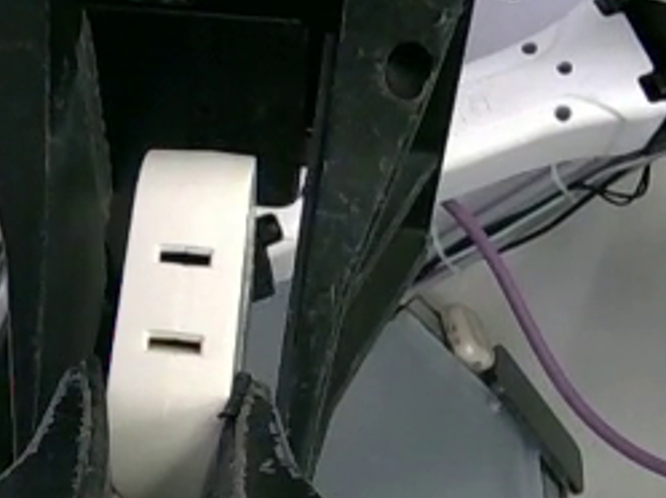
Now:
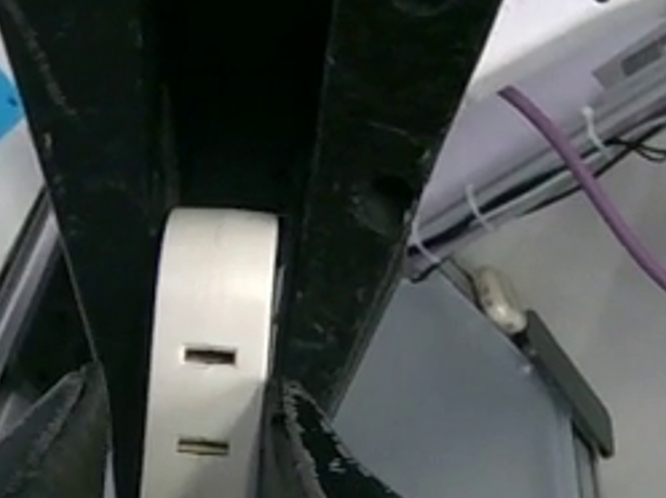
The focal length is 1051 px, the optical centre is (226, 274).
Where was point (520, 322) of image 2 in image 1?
[488, 360]
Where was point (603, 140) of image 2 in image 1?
[567, 184]
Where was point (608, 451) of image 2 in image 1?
[578, 487]
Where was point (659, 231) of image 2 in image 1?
[625, 270]
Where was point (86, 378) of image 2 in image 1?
on the gripper
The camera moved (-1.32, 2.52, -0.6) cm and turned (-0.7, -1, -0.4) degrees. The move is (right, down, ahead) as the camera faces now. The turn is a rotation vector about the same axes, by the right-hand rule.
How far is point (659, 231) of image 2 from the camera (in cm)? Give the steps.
Same point in image 1: (625, 270)
Lens distortion: small
Without the rotation = (625, 270) rotated by (0.7, 1, 0.4) degrees = (646, 260)
Parallax in y = 260 - 231 = 29 px
Pixels from centre = 260 - 274 = -14 px
Depth = (focal length · move down - pixels from centre · move ahead) / parallax = (1051 · 2.52 - (-14) · (-0.6)) / 29 = (2648.52 - 8.4) / 29 = 2640.12 / 29 = 91.0 cm
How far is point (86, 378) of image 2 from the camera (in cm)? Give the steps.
Same point in image 1: it moves with the camera, so can't triangulate
Estimated depth ≈ 14.3 cm
